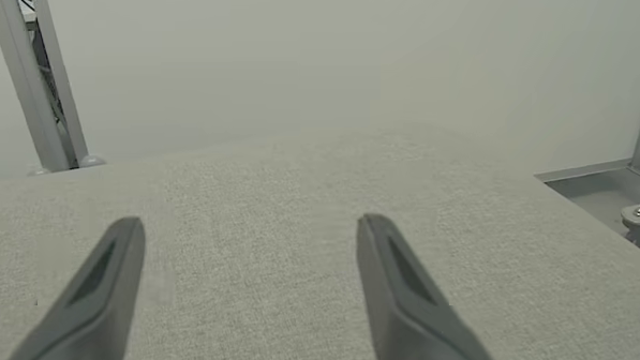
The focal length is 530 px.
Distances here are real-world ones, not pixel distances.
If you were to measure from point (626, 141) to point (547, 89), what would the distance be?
8.67 inches

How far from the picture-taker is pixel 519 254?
1.039 feet

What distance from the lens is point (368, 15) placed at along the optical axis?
0.756m

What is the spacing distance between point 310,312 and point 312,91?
55.2 centimetres

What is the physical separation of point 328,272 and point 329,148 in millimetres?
174

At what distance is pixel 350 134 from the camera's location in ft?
1.564

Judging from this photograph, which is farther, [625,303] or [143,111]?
[143,111]

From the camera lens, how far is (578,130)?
968 mm

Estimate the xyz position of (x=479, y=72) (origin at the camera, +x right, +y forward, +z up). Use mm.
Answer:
(240, 854, 165)

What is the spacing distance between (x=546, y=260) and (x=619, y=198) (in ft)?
2.671

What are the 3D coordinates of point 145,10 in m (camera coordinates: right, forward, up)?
(-0.226, 0.660, 0.220)

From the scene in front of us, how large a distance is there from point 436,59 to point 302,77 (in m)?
0.206

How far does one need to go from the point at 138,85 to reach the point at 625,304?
2.002 feet

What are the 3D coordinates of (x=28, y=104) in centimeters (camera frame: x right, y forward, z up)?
(-39.0, 66.0, 10.2)

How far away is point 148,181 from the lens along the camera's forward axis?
397 millimetres

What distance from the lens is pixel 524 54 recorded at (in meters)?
0.864

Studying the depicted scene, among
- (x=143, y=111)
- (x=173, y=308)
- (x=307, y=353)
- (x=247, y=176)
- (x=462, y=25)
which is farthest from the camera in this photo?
(x=462, y=25)

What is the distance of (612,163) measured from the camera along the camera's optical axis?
1029mm

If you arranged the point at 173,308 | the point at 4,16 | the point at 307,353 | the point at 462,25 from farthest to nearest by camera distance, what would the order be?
the point at 462,25 > the point at 4,16 > the point at 173,308 > the point at 307,353

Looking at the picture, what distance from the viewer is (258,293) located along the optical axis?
0.913 feet

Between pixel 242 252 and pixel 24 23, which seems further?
pixel 24 23

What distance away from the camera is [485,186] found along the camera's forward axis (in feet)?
1.284

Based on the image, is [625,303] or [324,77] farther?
[324,77]
